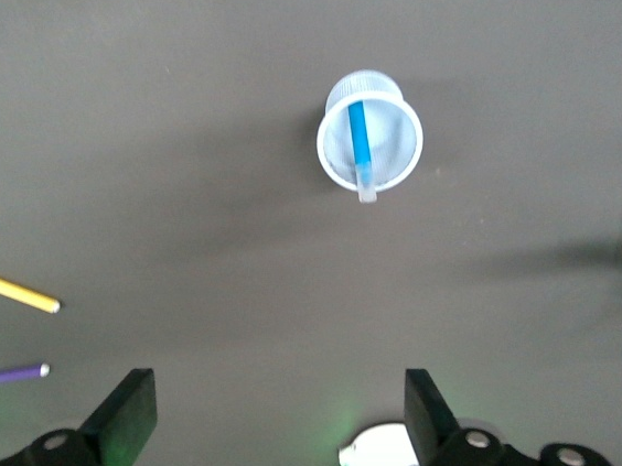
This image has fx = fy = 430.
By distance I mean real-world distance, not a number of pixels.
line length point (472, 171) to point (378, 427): 43.8 centimetres
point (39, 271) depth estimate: 58.1 centimetres
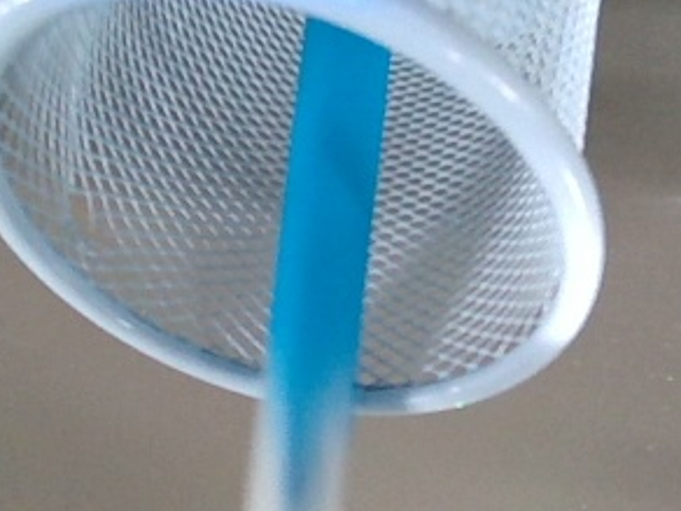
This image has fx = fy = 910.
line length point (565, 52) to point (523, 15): 0.8 centimetres
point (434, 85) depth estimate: 17.6 centimetres
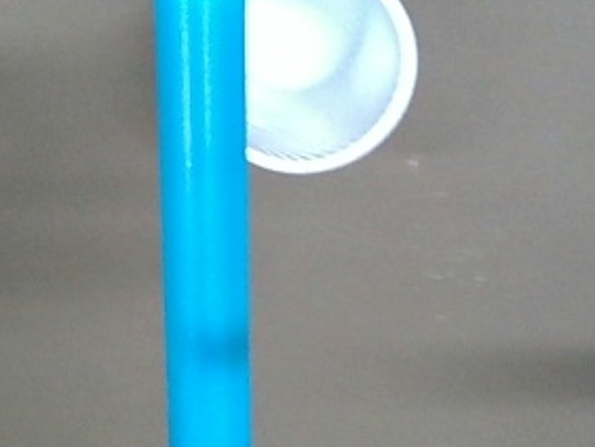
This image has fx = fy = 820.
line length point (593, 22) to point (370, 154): 13.4 centimetres
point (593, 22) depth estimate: 43.3 centimetres
